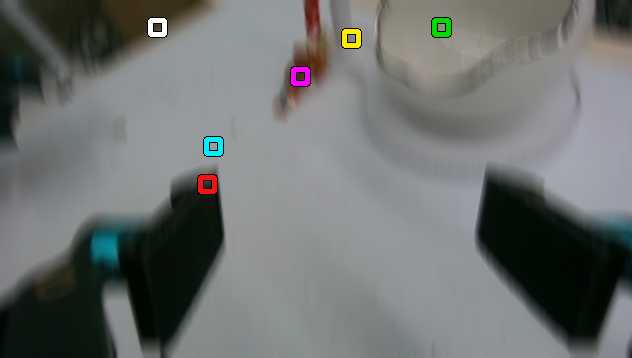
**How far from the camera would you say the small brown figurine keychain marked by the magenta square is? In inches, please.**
13.0 inches

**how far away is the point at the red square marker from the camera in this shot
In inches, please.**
3.6 inches

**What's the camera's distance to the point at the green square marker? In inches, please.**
10.4 inches

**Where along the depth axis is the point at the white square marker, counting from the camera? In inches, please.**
66.2 inches

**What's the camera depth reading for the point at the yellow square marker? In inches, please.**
13.6 inches

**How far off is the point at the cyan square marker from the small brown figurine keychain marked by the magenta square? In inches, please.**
4.4 inches

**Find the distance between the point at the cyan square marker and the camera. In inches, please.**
12.6 inches

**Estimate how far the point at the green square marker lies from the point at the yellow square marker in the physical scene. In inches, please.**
4.2 inches

